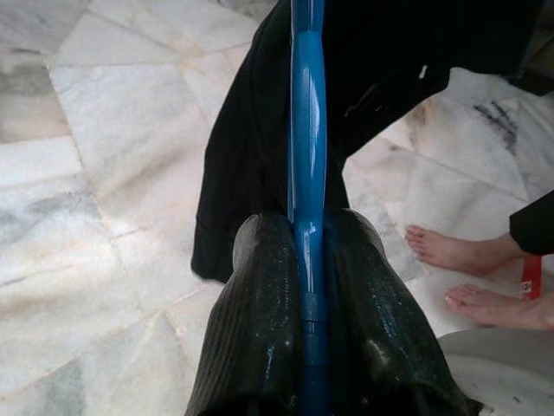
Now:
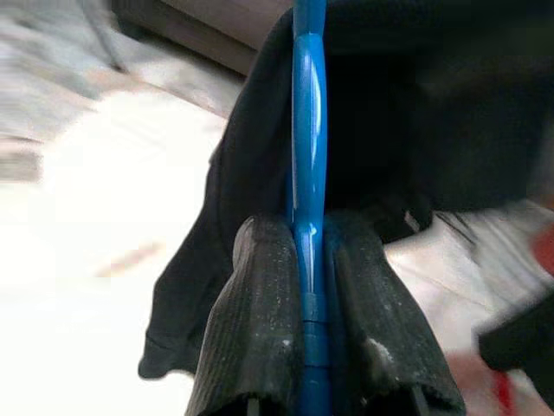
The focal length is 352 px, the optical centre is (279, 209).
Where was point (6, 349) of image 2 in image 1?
[56, 255]
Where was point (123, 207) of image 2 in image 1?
[140, 116]
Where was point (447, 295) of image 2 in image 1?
[480, 186]
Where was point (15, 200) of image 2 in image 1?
[32, 117]
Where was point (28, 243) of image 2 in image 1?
[55, 158]
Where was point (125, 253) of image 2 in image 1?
[150, 162]
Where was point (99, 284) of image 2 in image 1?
[129, 193]
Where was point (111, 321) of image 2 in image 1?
[146, 226]
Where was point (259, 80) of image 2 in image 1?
moved
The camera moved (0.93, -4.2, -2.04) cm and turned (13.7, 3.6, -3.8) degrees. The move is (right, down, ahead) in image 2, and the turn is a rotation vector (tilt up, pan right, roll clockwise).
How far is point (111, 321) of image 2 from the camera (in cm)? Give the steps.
Same point in image 1: (146, 226)
Lens distortion: small
With the camera's turn undone = (146, 226) rotated by (-13.7, -3.6, 3.8) degrees = (110, 304)
Shift in y = 304 - 321 = -17 px
Pixels from centre = 304 - 209 = 95 px
Depth = (focal length * move down - pixels from centre * move ahead) / shift = (352 * (-4.2) - 95 * (-2.04)) / (-17) = (-1478.4 - (-193.8)) / (-17) = -1284.6 / (-17) = 75.6 cm
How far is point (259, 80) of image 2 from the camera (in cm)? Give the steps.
Same point in image 1: it moved, so can't triangulate
Depth: about 11.5 cm
